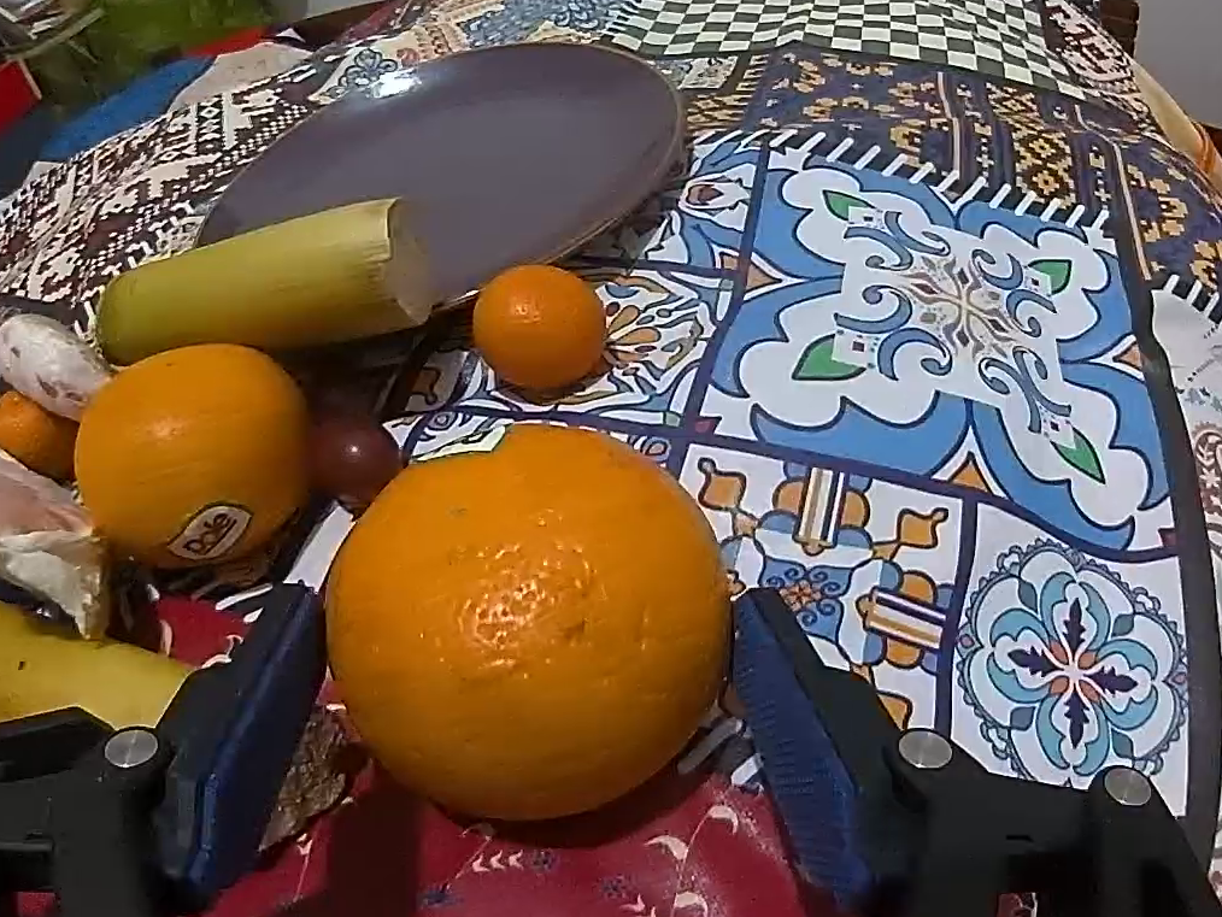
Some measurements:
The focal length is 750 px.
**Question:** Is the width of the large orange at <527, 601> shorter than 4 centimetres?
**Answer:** No.

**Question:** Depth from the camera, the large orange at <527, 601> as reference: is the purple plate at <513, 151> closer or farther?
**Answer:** Farther.

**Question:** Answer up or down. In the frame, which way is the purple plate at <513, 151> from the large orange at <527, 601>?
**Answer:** Up.

